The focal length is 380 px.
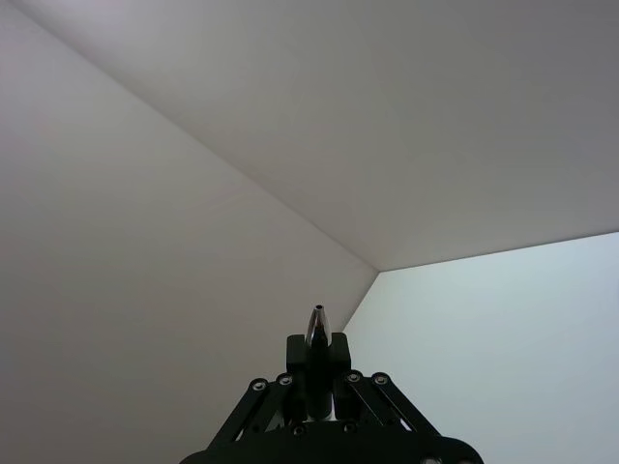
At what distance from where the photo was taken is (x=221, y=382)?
72.8 centimetres

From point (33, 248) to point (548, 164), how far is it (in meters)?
0.779

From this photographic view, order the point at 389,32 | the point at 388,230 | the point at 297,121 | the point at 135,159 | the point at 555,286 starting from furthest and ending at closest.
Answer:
the point at 135,159 → the point at 388,230 → the point at 297,121 → the point at 555,286 → the point at 389,32

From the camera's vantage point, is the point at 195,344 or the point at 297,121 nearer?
the point at 297,121

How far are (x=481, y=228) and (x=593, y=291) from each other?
159mm

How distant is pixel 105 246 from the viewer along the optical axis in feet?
2.304

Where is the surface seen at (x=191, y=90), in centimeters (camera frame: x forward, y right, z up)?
(59.7, -18.5, 22.4)

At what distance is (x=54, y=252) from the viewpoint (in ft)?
2.215

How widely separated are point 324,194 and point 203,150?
11.73 inches

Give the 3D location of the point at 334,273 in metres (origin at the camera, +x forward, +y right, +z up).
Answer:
(0.822, 0.053, -0.087)

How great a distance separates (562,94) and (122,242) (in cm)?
70.1

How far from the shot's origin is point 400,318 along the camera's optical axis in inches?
24.62

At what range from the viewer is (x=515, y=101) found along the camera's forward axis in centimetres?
29.8

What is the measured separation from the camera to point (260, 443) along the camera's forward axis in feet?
0.361

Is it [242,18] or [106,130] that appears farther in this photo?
[106,130]

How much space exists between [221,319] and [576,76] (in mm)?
663

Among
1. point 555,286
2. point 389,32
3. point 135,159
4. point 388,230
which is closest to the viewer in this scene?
point 389,32

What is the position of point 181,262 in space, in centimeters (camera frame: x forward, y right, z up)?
(73.8, -24.8, -5.8)

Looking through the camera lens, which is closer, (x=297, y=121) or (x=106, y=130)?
(x=297, y=121)

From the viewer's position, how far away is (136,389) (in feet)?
2.245

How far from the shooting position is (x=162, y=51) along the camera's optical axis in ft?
1.803

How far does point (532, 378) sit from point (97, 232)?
2.322ft

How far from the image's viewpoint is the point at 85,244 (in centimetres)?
69.3
